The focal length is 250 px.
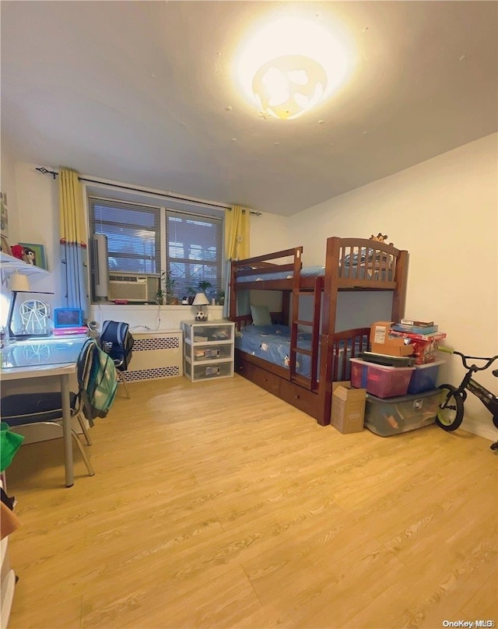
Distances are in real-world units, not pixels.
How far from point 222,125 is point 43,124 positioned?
4.80 feet

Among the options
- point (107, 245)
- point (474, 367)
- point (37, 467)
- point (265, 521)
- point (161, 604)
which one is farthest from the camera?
point (107, 245)

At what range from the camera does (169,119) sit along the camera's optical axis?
1.94 m

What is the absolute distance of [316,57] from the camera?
1.42 m

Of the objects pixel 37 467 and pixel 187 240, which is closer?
pixel 37 467

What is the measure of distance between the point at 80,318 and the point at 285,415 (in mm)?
2394

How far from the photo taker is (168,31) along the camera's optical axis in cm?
130

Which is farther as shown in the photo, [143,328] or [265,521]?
[143,328]

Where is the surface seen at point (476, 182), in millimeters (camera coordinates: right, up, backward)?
(1940, 1124, -2131)

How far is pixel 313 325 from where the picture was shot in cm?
238

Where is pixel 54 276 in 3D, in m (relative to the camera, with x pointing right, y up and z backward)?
(-2.28, 0.44, -2.93)

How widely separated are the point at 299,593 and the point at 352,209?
3.50 m

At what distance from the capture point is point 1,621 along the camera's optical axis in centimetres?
82

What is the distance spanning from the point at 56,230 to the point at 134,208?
0.99 meters

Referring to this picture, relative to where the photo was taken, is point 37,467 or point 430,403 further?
point 430,403

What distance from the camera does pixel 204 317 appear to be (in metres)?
3.65

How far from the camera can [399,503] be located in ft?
4.66

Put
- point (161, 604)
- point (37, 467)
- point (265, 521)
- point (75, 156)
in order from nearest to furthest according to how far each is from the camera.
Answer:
point (161, 604) → point (265, 521) → point (37, 467) → point (75, 156)

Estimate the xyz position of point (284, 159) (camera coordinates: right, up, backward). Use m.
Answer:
(0.36, 1.55, -2.51)

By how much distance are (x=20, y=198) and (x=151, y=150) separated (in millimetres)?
1611

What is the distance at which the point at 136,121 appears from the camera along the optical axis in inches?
77.6

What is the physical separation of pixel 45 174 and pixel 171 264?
5.48ft

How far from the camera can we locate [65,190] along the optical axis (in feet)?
9.14
